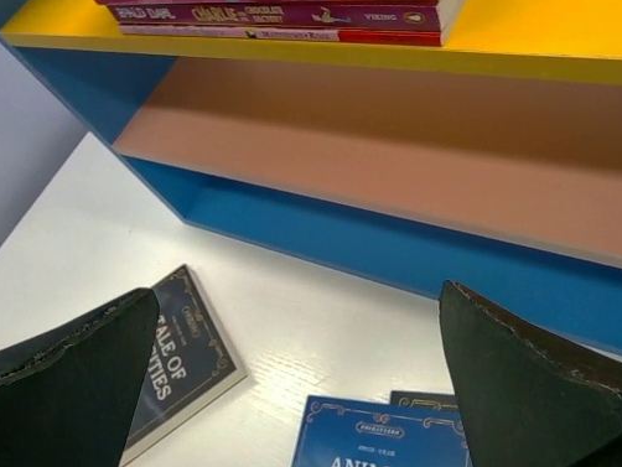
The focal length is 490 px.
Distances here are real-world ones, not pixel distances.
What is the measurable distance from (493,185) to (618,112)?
0.089 metres

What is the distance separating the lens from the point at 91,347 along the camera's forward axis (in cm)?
10.5

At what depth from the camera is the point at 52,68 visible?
39.5 centimetres

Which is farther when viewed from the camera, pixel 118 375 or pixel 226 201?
pixel 226 201

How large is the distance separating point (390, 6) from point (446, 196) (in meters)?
0.150

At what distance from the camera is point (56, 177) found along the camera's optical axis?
2.323 ft

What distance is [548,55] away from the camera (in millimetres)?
173

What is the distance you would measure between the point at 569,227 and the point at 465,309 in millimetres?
188

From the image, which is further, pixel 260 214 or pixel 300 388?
pixel 260 214

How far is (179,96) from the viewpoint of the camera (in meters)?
0.465

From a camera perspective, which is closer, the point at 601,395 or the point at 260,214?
the point at 601,395

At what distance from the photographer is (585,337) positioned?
1.182ft

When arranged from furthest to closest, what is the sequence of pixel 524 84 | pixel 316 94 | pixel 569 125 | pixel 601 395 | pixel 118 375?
pixel 316 94, pixel 524 84, pixel 569 125, pixel 118 375, pixel 601 395

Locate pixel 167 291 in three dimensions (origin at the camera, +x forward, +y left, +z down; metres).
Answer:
(0.505, 0.148, 0.060)

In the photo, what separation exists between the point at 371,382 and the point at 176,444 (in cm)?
18.4

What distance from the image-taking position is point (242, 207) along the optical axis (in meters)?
0.549

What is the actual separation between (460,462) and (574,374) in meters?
0.286

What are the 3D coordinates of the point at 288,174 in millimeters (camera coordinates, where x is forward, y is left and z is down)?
(366, 17, -44)

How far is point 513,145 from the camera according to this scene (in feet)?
1.022

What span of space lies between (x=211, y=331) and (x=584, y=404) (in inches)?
16.46

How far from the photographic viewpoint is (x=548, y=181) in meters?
0.292

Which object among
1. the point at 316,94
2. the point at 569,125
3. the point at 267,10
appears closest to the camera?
the point at 267,10

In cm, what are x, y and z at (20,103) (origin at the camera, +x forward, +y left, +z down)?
(68.9, 41.3, -18.5)
